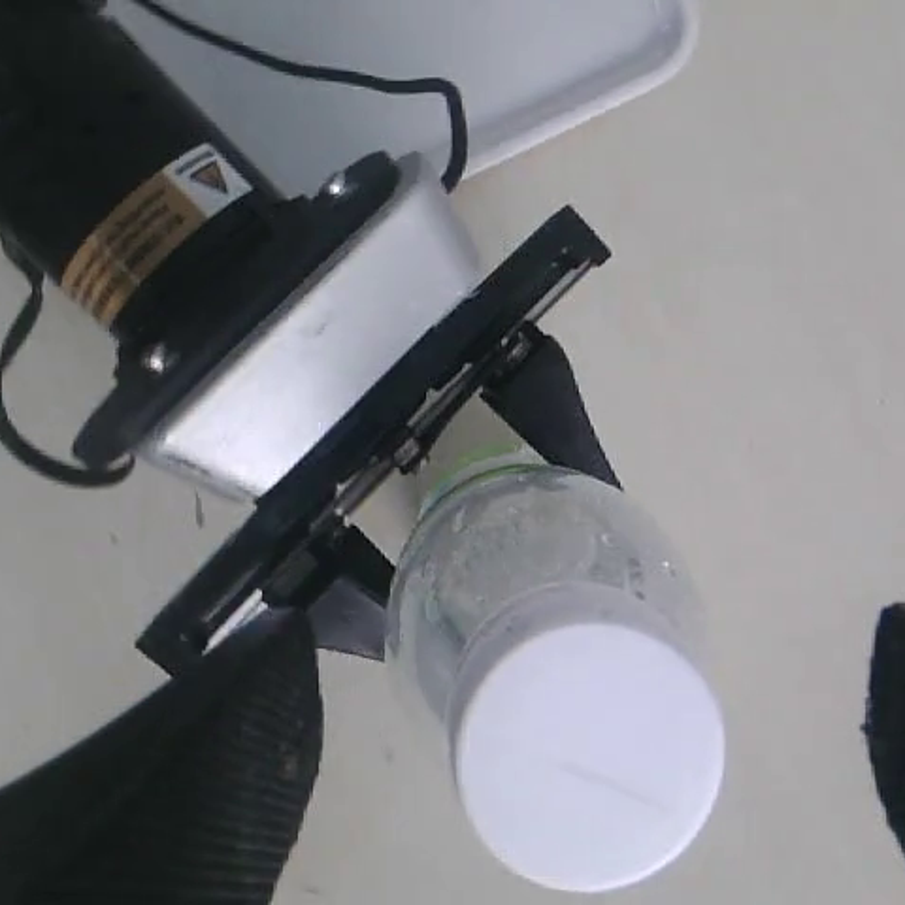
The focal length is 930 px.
What lateral offset separates the tray at (538, 66) from the gripper's fingertips, in inches? Tell me briefly.
=> Best guess: 0.7 inches to the left.
Give the vertical distance between the gripper's pointing direction and the tray at (538, 66) in the hand-mounted camera view. Answer in inches. Tell me briefly.
=> Around 2.9 inches up, I think.
How far ahead of the fingertips is the cap at (587, 730), measured along the gripper's pointing direction, in inches? Tell me briefly.
=> Roughly 0.3 inches ahead of the tips.
Where along the depth axis is the tray at (538, 66), counting from the camera, in inches? Tell me briefly.
=> The tray at (538, 66) sits about 15.4 inches away.
Quick one: in the hand's frame, is the cap at (587, 730) up or down from the tool line, and how far, in inches? Tell me briefly.
=> About 0.6 inches down.
